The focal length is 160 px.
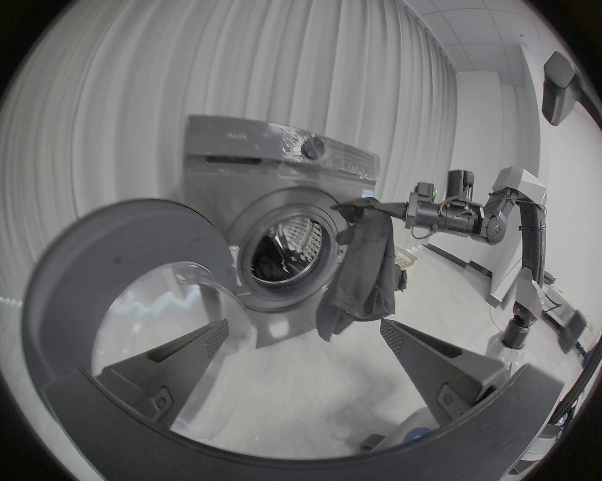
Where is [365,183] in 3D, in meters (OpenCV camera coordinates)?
(0.222, -0.195, 0.519)

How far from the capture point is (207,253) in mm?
267

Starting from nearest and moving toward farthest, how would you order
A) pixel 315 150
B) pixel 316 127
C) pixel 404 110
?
pixel 315 150, pixel 316 127, pixel 404 110

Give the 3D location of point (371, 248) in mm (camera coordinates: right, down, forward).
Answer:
(144, 17, 316)

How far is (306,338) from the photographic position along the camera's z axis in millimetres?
728

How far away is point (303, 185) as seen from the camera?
41.8 centimetres

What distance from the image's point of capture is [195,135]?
256 millimetres

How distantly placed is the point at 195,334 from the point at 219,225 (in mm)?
337

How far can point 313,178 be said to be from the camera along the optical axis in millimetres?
422

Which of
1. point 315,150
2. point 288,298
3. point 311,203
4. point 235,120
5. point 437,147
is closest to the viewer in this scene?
point 235,120

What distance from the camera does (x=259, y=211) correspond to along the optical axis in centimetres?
40.2

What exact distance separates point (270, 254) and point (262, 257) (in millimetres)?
45

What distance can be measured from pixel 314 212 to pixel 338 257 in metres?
0.232

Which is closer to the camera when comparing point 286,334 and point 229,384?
point 229,384

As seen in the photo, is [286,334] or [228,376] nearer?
[228,376]

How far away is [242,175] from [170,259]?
237mm

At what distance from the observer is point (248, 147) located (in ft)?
1.025

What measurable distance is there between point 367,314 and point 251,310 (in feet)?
1.260

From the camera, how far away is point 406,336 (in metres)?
0.067

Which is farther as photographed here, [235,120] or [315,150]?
[315,150]

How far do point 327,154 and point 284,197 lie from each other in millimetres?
167

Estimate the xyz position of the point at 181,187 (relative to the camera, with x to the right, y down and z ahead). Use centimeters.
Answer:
(-25.2, -11.2, 28.8)

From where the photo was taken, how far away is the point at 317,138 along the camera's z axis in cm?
37.1
